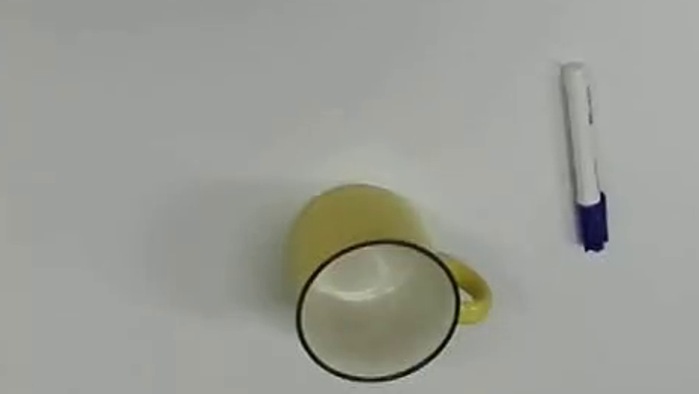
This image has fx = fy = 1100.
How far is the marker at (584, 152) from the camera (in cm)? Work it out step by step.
Actual size: about 12.9 cm
Edge pixels: (575, 63), (595, 250)
Size in the image = sqrt((595 - 575)^2 + (250 - 63)^2) = 188 px
Depth = focal length * actual size / size in the image = 1100 * 12.9 / 188 = 75.5 cm
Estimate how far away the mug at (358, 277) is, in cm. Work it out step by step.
Actual size: about 11.9 cm
Edge pixels: (297, 215), (434, 355)
Size in the image = sqrt((434 - 297)^2 + (355 - 215)^2) = 196 px
Depth = focal length * actual size / size in the image = 1100 * 11.9 / 196 = 66.8 cm
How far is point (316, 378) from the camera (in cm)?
75.8
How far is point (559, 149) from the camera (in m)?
0.713
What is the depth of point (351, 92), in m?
0.654
